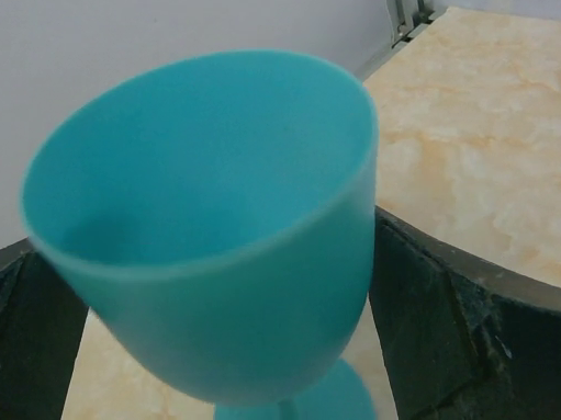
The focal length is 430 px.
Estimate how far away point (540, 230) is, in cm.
21.4
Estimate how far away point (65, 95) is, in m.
0.30
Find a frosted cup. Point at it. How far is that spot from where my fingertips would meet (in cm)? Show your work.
Where the fingertips would meet: pixel (230, 212), depth ~ 14.9 cm
Frosted cup: pixel (201, 201), depth ~ 14.3 cm
Forward = object depth - fingertip depth = 14.3 - 14.9 = -0.6 cm
Right of the fingertips ~ -1.0 cm
Down from the fingertips ~ -0.5 cm
Distance = sqrt(forward**2 + right**2 + down**2) = sqrt((-0.6)**2 + (-1.0)**2 + (-0.5)**2) = 1.3 cm
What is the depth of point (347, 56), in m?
0.42
